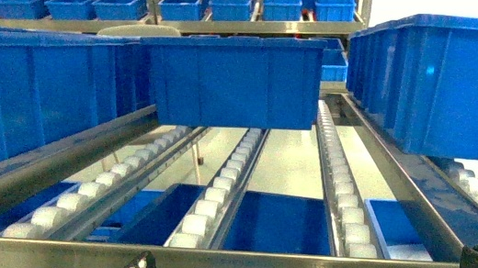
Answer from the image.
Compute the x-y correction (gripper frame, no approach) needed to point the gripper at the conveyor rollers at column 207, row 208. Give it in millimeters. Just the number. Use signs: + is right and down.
(-86, 160)
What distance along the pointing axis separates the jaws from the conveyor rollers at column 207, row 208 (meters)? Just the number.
0.252
